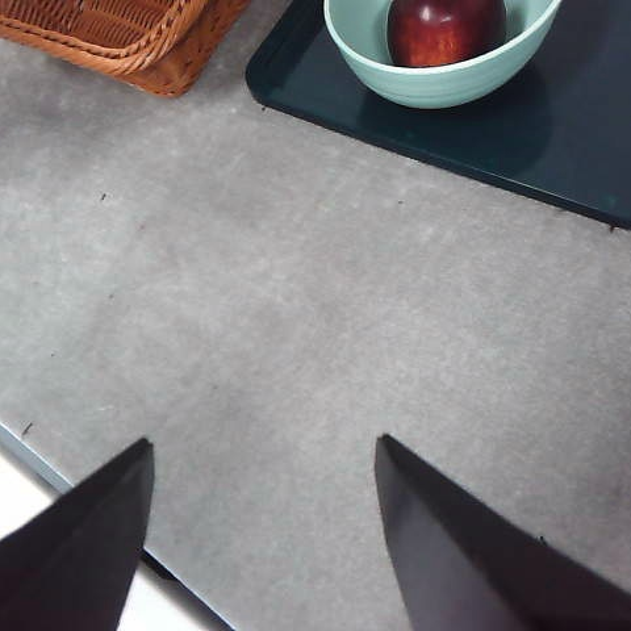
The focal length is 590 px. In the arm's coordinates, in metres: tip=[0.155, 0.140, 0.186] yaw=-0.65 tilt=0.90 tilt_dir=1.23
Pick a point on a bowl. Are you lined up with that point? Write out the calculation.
Bowl: pixel (358, 23)
Spot straight below the gripper: (396, 542)
Gap right in the image ~ 0.012 m, after correcting for the viewing angle (in raw pixels, the point is left of the landing spot)
Gap up in the image ~ 0.269 m
Image right, in the arm's axes = (cos(yaw), sin(yaw)) = (cos(-0.65), sin(-0.65)) = (0.796, -0.605)
Image up, in the arm's axes = (-sin(yaw), cos(yaw)) = (0.605, 0.796)
Move = gap right * image right + gap up * image up = 0.012 * (0.796, -0.605) + 0.269 * (0.605, 0.796) = (0.172, 0.207) m
Goal = tip + move = (0.155, 0.140) + (0.172, 0.207) = (0.327, 0.347) m
Distance to move = sqrt(0.172**2 + 0.207**2) = 0.269 m
Lined up (within 0.02 m)? 0.269 >= 0.02, so no
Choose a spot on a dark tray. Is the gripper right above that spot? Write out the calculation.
Dark tray: pixel (573, 134)
Spot straight below the gripper: (396, 542)
Gap right in the image ~ 0.111 m
Gap up in the image ~ 0.195 m
Image right, in the arm's axes = (cos(yaw), sin(yaw)) = (cos(-0.65), sin(-0.65)) = (0.796, -0.605)
Image up, in the arm's axes = (-sin(yaw), cos(yaw)) = (0.605, 0.796)
Move = gap right * image right + gap up * image up = 0.111 * (0.796, -0.605) + 0.195 * (0.605, 0.796) = (0.206, 0.088) m
Goal = tip + move = (0.155, 0.140) + (0.206, 0.088) = (0.361, 0.228) m
Distance to move = sqrt(0.206**2 + 0.088**2) = 0.224 m
Lined up (within 0.02 m)? 0.224 >= 0.02, so no
